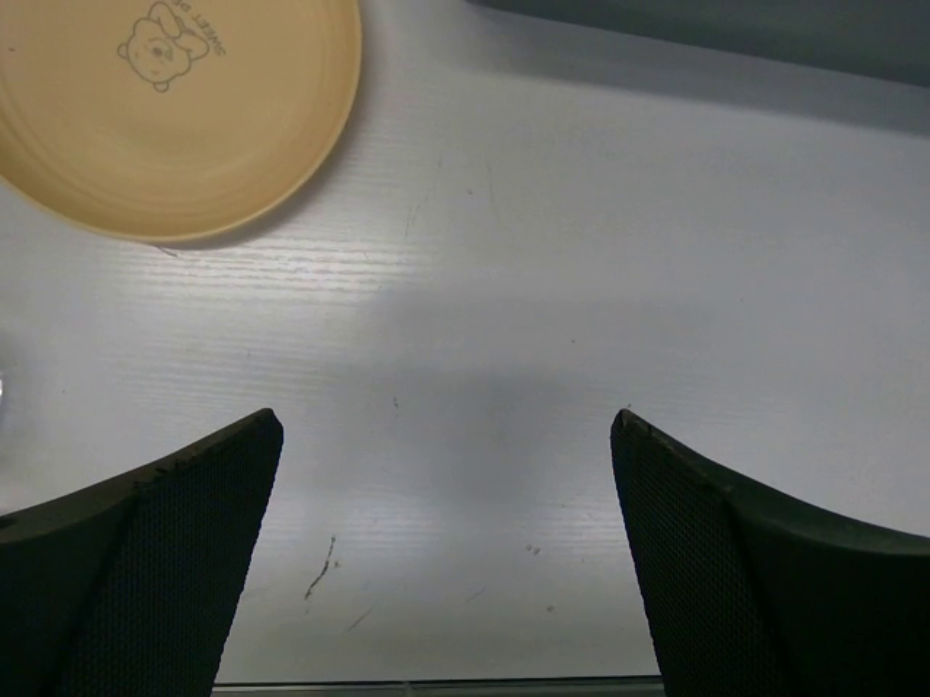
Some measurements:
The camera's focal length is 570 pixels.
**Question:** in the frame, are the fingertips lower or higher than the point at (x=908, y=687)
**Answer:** higher

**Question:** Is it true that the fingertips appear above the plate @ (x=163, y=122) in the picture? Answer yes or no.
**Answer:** no

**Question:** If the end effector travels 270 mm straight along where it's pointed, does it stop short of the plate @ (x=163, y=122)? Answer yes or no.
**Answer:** no

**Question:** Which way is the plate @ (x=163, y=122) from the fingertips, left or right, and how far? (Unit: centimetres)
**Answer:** 14.7 cm left

